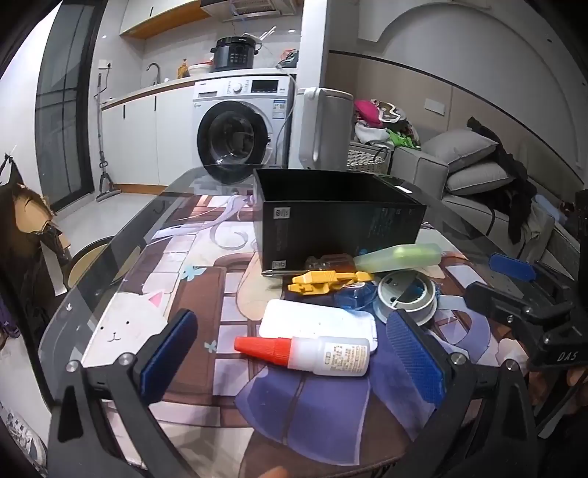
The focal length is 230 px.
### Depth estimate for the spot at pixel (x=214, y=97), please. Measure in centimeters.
About 104.7 centimeters.

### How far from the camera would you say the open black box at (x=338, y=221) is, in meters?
About 0.192 meters.

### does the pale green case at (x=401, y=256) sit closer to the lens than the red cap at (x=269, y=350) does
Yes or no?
No.

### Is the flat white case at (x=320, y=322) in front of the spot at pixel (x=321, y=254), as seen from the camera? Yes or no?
Yes.

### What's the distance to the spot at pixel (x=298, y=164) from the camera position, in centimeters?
About 49.2 centimeters.

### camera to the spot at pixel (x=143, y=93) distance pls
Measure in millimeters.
About 1139 millimeters.

